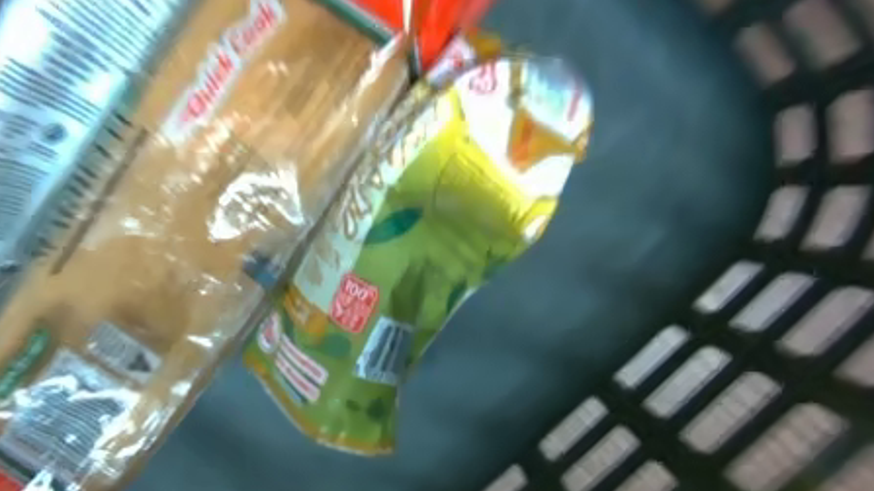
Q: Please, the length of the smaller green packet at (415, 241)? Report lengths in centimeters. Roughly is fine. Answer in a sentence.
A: The object referred to as the smaller green packet at (415, 241) is roughly 13 cm long.
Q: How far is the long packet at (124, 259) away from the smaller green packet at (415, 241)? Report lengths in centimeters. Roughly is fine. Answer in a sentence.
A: A string stretched from the long packet at (124, 259) to the smaller green packet at (415, 241) would measure 9 cm.
